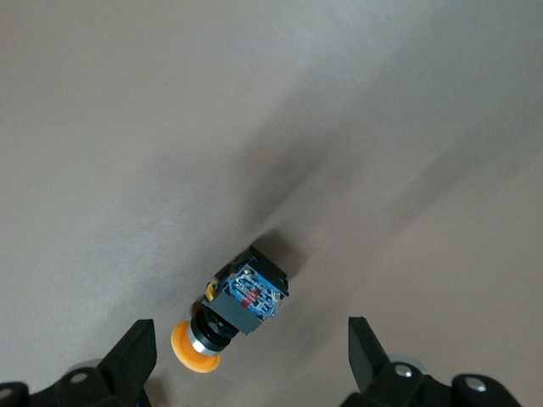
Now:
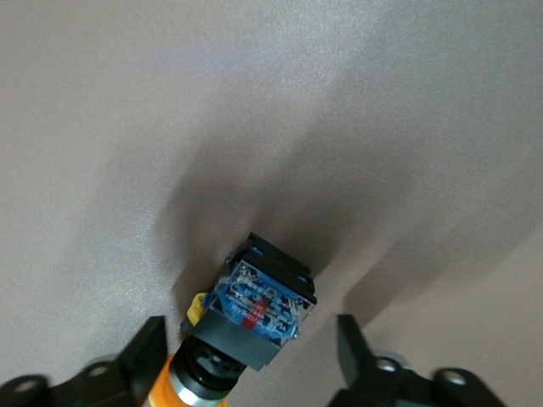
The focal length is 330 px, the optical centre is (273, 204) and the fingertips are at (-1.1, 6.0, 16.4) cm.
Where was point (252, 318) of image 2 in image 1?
[247, 300]
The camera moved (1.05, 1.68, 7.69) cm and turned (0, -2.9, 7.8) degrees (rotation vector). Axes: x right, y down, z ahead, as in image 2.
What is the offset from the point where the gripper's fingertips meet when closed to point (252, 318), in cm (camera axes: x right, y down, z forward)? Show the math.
In image 1: (247, 300)
Lens distortion: small
Without the rotation = (247, 300) rotated by (0, 2.9, -7.8) degrees = (277, 301)
Shift in x = 277 − 252 = 25 px
Pixels from centre = 277 − 273 = 4 px
Depth = (focal length × move right − pixels from centre × move ahead) / shift = (330 × 1.05 − 4 × 7.69) / 25 = (346.5 − 30.76) / 25 = 315.74 / 25 = 12.6 cm
Right of the camera = (x − centre x) × depth / focal length = (252 − 273) × 12.6 / 330 = -0.8 cm
Down from the camera = (y − centre y) × depth / focal length = (318 − 204) × 12.6 / 330 = 4.4 cm
From the fingertips = (right, down, depth) − fingertips = (-0.8, 4.4, 12.6) − (-1.1, 6.0, 16.4) = (0.3, -1.6, -3.8) cm
Between the fingers? no
